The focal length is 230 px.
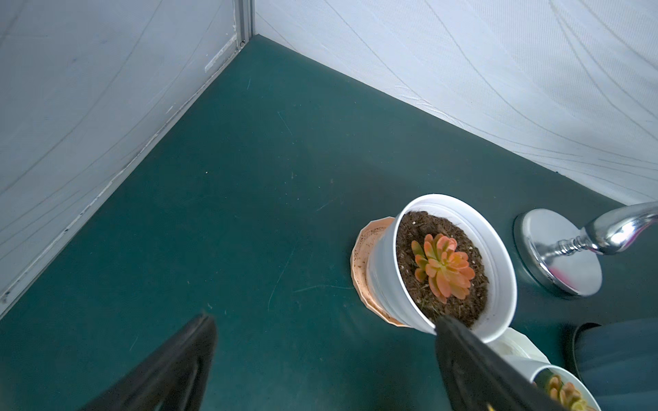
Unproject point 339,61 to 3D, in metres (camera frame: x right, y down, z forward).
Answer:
(0.030, -0.278, 0.492)

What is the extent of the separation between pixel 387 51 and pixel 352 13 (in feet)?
0.302

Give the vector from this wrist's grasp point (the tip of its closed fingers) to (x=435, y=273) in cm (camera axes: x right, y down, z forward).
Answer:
(10.2, 1.4, 11.9)

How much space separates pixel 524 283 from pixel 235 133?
507mm

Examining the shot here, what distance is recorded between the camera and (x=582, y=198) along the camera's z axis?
0.490 metres

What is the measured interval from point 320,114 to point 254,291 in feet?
0.981

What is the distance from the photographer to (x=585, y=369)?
29.8 centimetres

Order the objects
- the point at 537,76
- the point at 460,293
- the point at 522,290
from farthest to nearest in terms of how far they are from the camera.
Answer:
the point at 537,76, the point at 522,290, the point at 460,293

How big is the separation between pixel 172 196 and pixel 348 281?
24.9cm

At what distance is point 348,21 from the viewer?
1.434 feet

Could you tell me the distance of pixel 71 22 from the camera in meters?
0.222

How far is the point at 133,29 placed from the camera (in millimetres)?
281

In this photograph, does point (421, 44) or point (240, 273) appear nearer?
point (240, 273)

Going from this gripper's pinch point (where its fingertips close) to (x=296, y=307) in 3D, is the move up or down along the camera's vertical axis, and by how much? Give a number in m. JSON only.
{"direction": "down", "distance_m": 0.070}

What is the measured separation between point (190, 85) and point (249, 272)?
0.323 m

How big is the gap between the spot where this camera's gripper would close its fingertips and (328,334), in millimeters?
199

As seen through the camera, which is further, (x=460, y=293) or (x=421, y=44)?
(x=421, y=44)

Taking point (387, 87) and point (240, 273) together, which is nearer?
point (240, 273)

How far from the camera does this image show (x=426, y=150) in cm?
44.7

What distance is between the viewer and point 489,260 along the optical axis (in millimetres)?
237

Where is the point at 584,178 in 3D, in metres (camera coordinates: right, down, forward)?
(0.573, -0.044, 0.508)

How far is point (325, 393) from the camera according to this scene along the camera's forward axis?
244 millimetres

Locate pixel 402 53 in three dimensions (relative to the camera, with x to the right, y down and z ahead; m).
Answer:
(0.150, -0.267, 0.447)

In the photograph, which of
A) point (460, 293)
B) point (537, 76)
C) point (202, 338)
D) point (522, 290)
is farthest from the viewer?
point (537, 76)

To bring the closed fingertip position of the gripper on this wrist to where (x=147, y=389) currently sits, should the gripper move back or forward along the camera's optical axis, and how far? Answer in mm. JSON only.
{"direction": "back", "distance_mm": 31}

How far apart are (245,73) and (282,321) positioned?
1.298 ft

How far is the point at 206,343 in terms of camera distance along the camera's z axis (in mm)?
88
